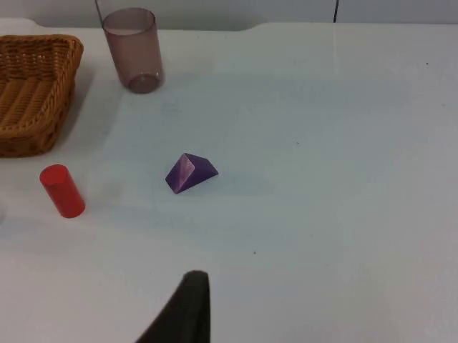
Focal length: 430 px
Input: Quick check: width of the triangular block? Roughly is fine. Reply in plain English.
Output: The physical width of the triangular block comes out to 4 cm.
Input: Can you estimate how long the red cylinder is? Roughly is fine. Reply in plain English.
Output: The real-world length of the red cylinder comes to approximately 6 cm.
Input: What is the real-world size of the triangular block at its longest? Roughly is fine. Reply in plain English.
Output: Based on the photo, the length of the triangular block is estimated at 6 cm.
